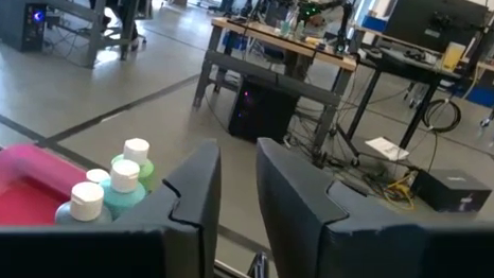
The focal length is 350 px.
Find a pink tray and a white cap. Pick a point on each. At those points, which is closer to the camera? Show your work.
Pink tray: pixel (7, 190), depth ~ 49.6 cm
White cap: pixel (88, 191), depth ~ 30.2 cm
Compare the depths: 30.2 < 49.6
Closer: white cap
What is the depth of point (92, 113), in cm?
262.1
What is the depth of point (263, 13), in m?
3.068
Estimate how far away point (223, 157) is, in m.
2.532
